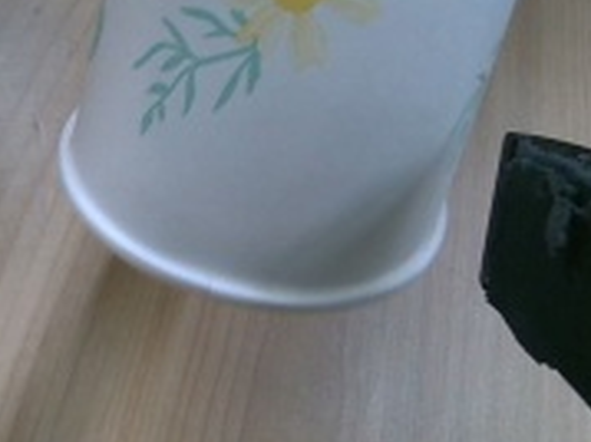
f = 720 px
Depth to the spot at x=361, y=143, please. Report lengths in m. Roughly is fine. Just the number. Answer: 0.10
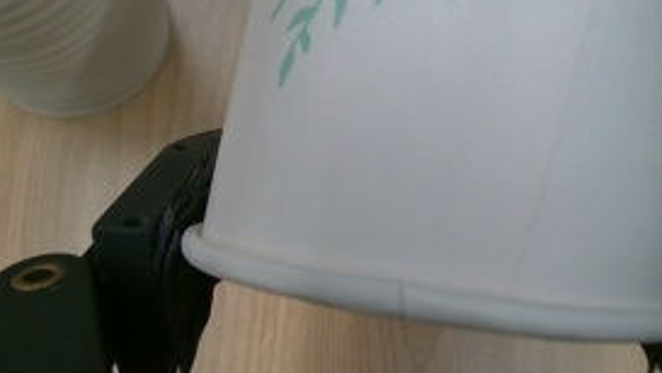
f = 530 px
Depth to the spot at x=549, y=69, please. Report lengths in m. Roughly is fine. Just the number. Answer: 0.06
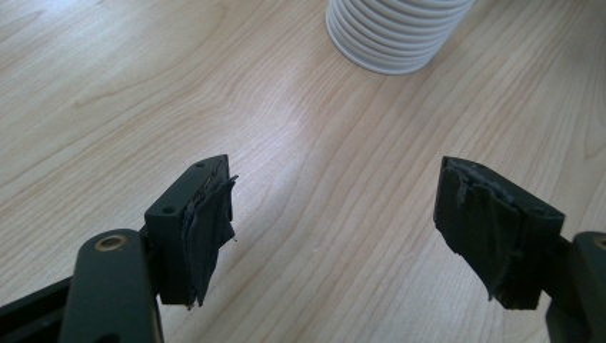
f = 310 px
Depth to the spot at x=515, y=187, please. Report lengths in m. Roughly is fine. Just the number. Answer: 0.08
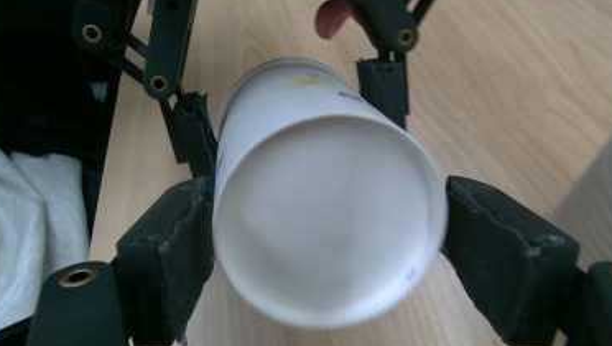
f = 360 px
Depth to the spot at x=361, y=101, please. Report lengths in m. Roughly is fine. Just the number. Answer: 0.10
